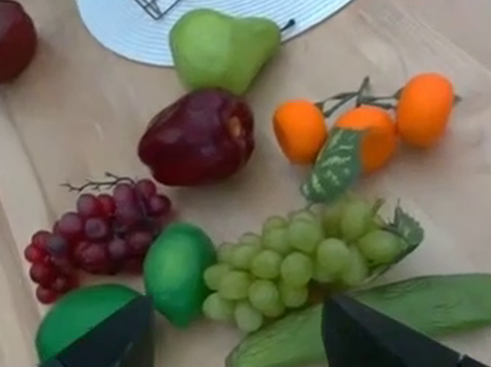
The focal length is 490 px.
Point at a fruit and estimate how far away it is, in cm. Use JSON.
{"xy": [197, 142], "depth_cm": 32.7}
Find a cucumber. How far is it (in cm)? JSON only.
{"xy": [446, 304], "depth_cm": 25.1}
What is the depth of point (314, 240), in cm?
27.3
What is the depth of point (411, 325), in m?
0.258
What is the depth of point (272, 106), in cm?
38.3
